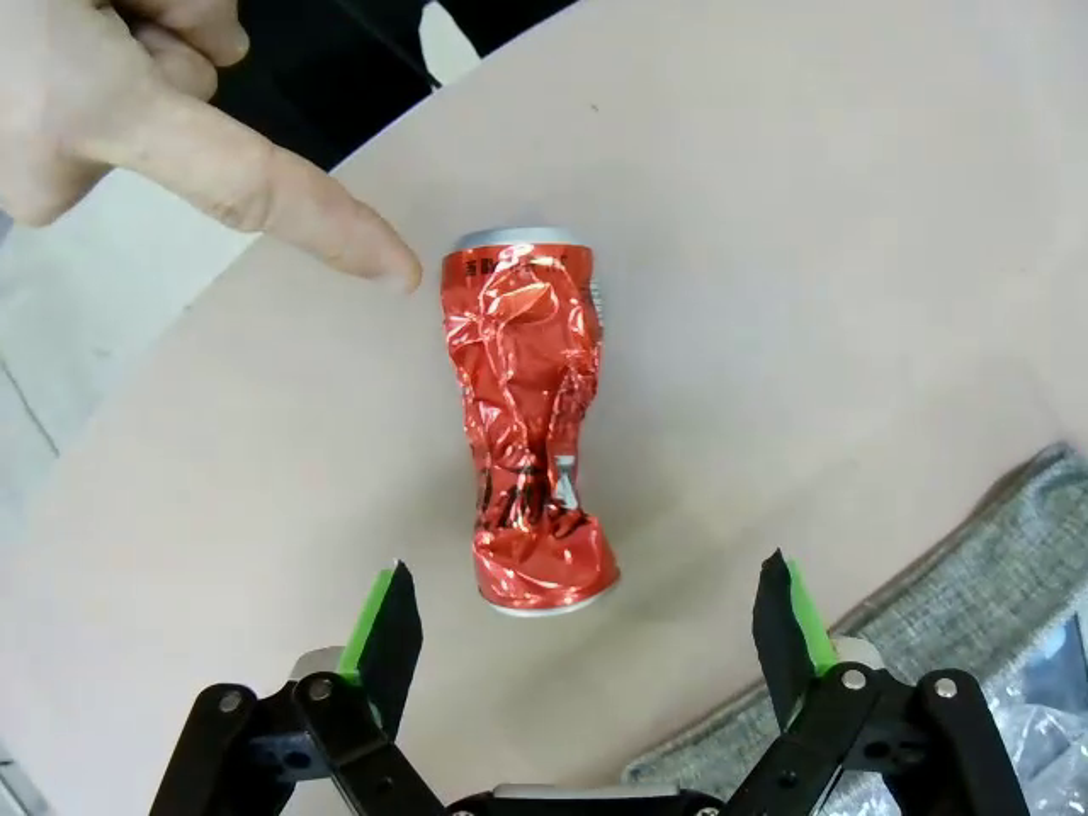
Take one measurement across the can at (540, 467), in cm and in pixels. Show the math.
Actual size ≈ 12.2 cm
Edge pixels: (511, 230), (559, 613)
Size in the image = √((559 - 511)² + (613 - 230)²) = 386 px
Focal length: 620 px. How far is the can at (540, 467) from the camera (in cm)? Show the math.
Distance = focal length × actual size / size in the image = 620 × 12.2 / 386 = 19.6 cm
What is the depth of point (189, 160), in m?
0.106
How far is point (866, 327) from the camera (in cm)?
22.6
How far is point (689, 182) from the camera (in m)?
0.225
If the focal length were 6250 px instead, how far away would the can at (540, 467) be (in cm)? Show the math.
Distance = focal length × actual size / size in the image = 6250 × 12.2 / 386 = 197.5 cm
